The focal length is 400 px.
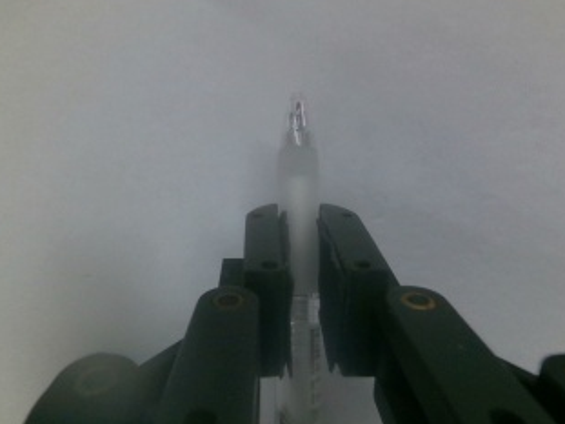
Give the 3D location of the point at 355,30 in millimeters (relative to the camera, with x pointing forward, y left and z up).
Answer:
(150, -27, 69)

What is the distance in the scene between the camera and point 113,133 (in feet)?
0.466

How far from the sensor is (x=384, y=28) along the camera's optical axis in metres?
0.150

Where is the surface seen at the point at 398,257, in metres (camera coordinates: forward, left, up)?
(0.132, -0.038, -0.015)

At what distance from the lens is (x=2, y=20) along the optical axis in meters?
0.153

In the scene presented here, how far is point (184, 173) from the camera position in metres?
0.139

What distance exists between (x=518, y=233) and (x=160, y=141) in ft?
0.415

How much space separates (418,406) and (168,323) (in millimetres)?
90

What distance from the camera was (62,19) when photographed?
0.500 feet

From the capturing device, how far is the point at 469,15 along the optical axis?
0.151m

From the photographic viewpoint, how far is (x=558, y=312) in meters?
0.128

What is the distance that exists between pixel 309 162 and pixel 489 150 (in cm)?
7.0

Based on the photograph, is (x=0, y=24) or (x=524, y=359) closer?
(x=524, y=359)

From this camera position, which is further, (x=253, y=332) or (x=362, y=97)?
(x=362, y=97)

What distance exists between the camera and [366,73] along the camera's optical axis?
146 millimetres

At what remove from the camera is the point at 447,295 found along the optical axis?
0.129 m

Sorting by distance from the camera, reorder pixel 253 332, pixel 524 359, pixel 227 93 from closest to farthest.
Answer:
pixel 253 332 < pixel 524 359 < pixel 227 93

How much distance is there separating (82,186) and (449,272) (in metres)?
0.129

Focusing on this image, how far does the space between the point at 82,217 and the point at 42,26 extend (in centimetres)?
8.2

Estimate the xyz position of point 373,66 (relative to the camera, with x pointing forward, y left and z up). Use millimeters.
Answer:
(147, -33, 53)

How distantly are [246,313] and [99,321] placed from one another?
0.084 meters

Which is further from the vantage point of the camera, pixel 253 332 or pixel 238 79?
pixel 238 79

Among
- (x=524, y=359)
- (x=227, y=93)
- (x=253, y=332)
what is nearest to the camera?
(x=253, y=332)
